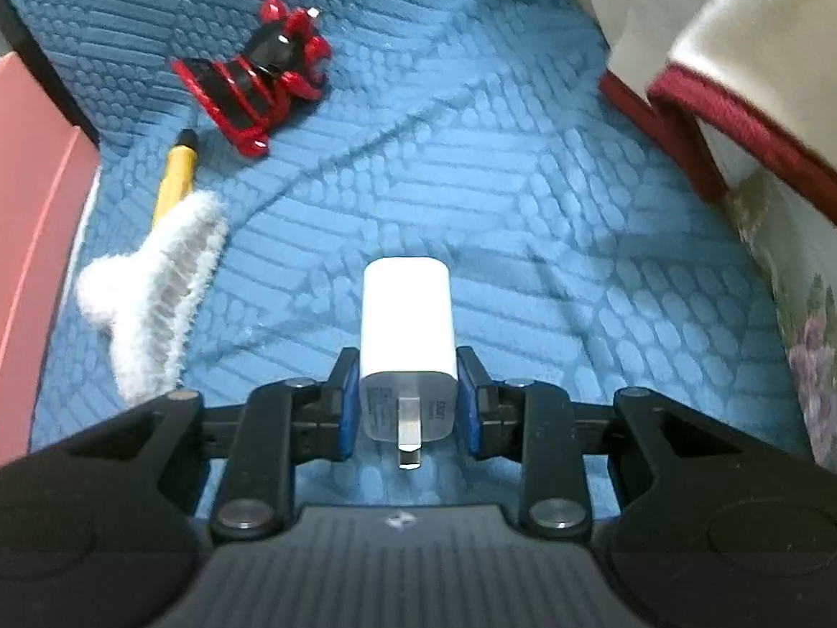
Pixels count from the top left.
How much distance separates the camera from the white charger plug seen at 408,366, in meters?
Estimated at 0.122 meters.
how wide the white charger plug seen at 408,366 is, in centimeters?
The white charger plug seen at 408,366: about 2.3 centimeters.
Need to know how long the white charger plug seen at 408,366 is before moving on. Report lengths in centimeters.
It comes to about 5.6 centimeters.
